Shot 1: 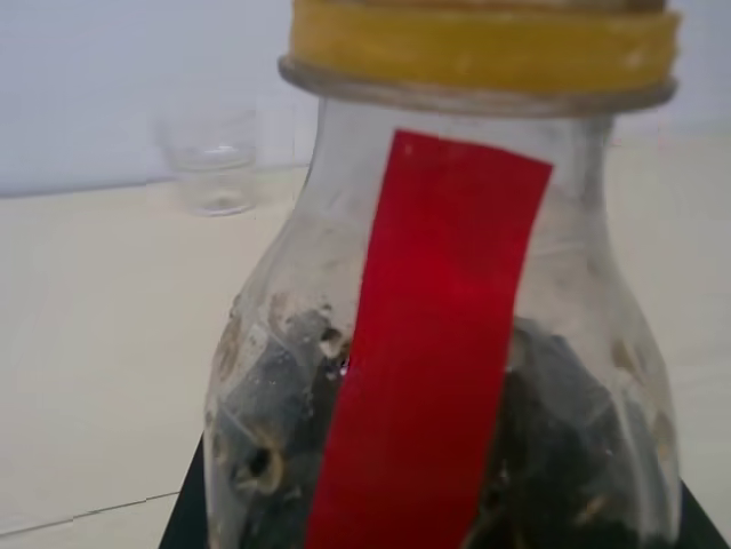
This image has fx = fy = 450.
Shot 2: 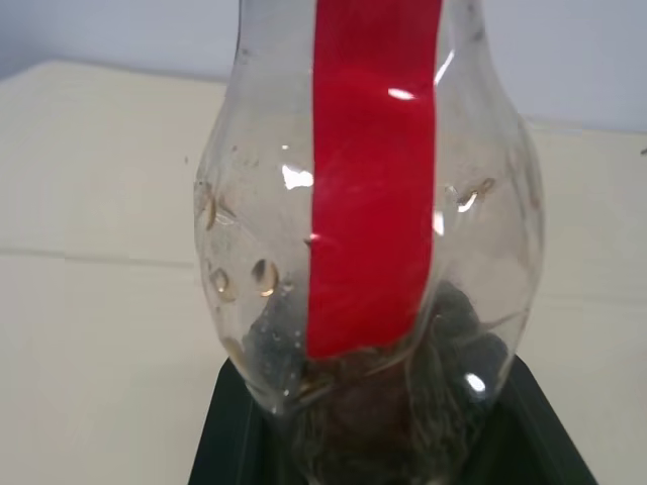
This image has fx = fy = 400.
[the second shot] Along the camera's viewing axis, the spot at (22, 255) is two hundred twenty-eight millimetres out.
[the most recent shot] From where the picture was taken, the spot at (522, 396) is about sixty-seven millimetres away.
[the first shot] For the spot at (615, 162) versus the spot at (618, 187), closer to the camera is the spot at (618, 187).
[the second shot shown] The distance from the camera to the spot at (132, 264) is two hundred thirty-one millimetres.
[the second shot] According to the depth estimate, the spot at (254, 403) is sixty-three millimetres from the camera.
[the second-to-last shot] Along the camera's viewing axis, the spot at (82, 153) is four hundred sixty-six millimetres out.
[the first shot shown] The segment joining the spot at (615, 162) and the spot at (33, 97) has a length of six hundred seventeen millimetres.
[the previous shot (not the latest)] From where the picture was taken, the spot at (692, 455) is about one hundred eighty-five millimetres away.
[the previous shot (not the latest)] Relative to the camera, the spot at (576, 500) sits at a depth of sixty millimetres.
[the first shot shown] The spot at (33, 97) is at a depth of four hundred thirty-three millimetres.
